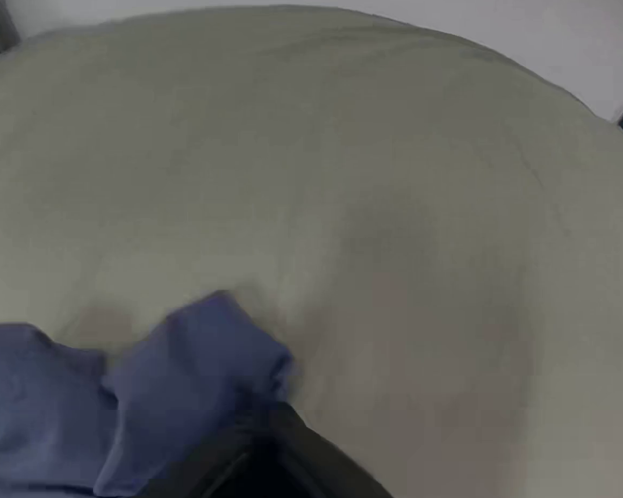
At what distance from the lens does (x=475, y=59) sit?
34.9cm

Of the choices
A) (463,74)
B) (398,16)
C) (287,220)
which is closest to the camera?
(287,220)

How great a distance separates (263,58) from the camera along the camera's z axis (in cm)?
28.0

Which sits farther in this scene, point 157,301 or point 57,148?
point 57,148

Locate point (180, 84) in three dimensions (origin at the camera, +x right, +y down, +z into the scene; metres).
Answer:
(-0.119, -0.160, 0.248)

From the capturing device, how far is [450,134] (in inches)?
8.76

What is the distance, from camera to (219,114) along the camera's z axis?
0.217 meters

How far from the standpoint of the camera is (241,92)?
0.237 metres

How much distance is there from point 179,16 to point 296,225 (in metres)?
0.522

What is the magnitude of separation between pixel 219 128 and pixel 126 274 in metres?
0.125

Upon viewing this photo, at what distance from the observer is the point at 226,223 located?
6.36 inches

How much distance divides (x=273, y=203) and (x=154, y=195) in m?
0.075

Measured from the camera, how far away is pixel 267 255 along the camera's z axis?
0.153 m

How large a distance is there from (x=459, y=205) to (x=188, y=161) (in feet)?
0.585

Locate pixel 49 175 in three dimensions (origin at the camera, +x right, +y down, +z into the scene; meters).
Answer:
(-0.208, -0.065, 0.181)

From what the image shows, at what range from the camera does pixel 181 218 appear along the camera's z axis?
162mm

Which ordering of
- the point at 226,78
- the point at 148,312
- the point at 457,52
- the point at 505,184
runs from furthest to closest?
1. the point at 457,52
2. the point at 226,78
3. the point at 505,184
4. the point at 148,312

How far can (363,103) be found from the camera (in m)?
0.235

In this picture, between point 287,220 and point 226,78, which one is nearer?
point 287,220

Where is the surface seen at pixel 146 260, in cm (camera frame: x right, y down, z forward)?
(-8.8, 0.5, 14.7)

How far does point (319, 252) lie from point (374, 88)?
0.183 meters

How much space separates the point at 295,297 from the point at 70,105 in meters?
0.329

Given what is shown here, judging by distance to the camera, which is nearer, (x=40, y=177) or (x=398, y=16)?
(x=40, y=177)
